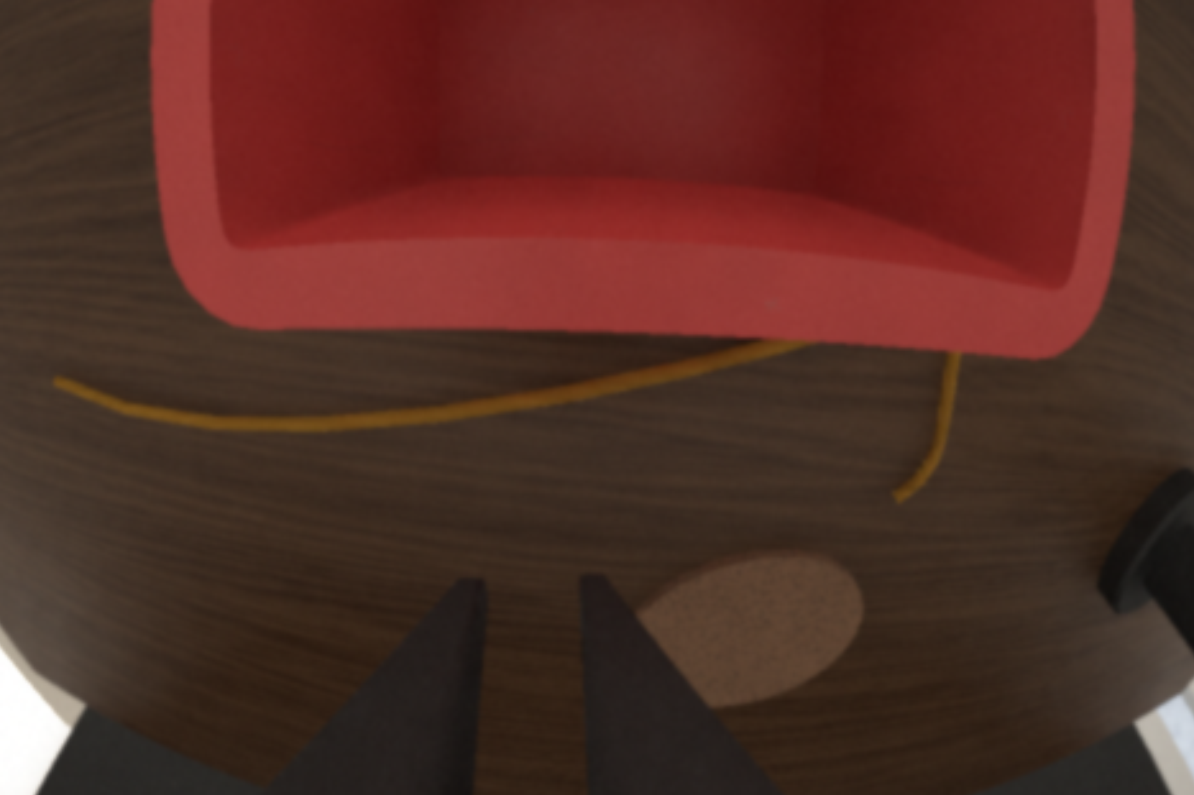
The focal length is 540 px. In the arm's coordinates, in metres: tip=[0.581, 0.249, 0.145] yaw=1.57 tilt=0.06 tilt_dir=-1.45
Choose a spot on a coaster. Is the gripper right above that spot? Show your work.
Coaster: at (755, 622)
Where the gripper would land: (549, 457)
Gap right in the image: about 0.070 m
Gap up in the image: about -0.072 m
Image right, in the arm's axes = (cos(yaw), sin(yaw)) = (cos(1.57), sin(1.57)) = (0.001, 1.000)
Image up, in the arm's axes = (-sin(yaw), cos(yaw)) = (-1.000, 0.001)
Move = gap right * image right + gap up * image up = 0.070 * (0.001, 1.000) + (-0.072) * (-1.000, 0.001) = (0.072, 0.070) m
New position = tip + move = (0.581, 0.249) + (0.072, 0.070) = (0.653, 0.319) m
Length of the move = sqrt(0.072^2 + 0.070^2) = 0.100 m
Lined up (within 0.02 m)? 0.100 >= 0.02, so no
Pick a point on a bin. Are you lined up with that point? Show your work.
Bin: at (645, 57)
Where the gripper would land: (549, 457)
Gap right in the image: about 0.026 m
Gap up in the image: about 0.102 m
Image right, in the arm's axes = (cos(yaw), sin(yaw)) = (cos(1.57), sin(1.57)) = (0.001, 1.000)
Image up, in the arm's axes = (-sin(yaw), cos(yaw)) = (-1.000, 0.001)
Move = gap right * image right + gap up * image up = 0.026 * (0.001, 1.000) + 0.102 * (-1.000, 0.001) = (-0.102, 0.026) m
New position = tip + move = (0.581, 0.249) + (-0.102, 0.026) = (0.479, 0.275) m
Length of the move = sqrt((-0.102)^2 + 0.026^2) = 0.105 m
Lined up (within 0.02 m)? 0.105 >= 0.02, so no
